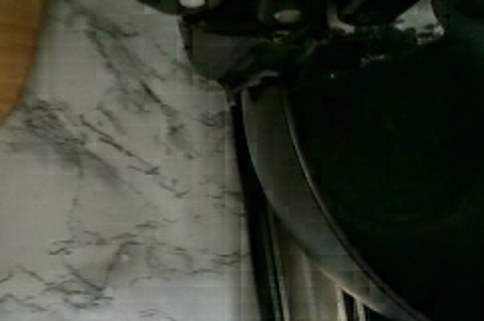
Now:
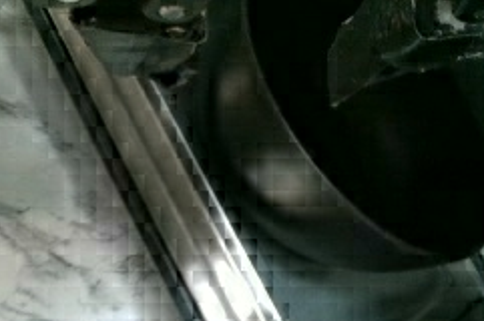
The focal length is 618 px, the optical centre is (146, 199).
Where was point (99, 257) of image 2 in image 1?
[191, 103]
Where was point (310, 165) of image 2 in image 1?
moved
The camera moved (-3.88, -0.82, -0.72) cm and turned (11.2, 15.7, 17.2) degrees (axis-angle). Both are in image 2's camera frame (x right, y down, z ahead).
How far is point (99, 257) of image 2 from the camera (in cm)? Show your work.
Same point in image 1: (191, 103)
Lens distortion: small
Without the rotation = (191, 103) rotated by (-11.2, -15.7, -17.2) degrees = (10, 239)
Disparity in x = 10 - 99 = -89 px
Pixels from centre = 10 - 146 = -136 px
Depth = (focal length * move right - pixels from centre * move ahead) / disparity = (618 * (-3.88) - (-136) * (-0.72)) / (-89) = (-2397.84 - 97.92) / (-89) = -2495.76 / (-89) = 28.0 cm
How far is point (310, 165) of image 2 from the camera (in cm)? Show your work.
Same point in image 1: it moved, so can't triangulate
Depth by eye ~ 22.7 cm
